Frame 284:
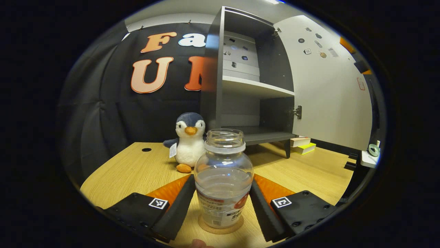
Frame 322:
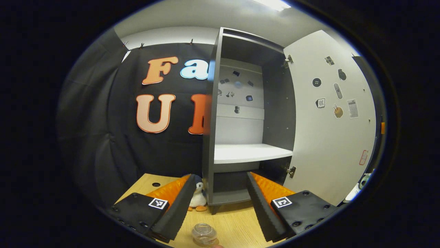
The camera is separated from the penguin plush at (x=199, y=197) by 36 centimeters.
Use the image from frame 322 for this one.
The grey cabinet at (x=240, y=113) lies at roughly 60 centimeters from the camera.
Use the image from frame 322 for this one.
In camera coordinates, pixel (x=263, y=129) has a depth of 63 centimeters.
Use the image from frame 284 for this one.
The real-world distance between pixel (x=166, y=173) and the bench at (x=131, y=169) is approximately 15 centimeters.
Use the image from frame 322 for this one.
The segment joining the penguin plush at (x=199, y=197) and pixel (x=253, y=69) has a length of 87 centimeters.
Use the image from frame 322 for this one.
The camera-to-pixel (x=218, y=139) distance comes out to 60 centimeters.
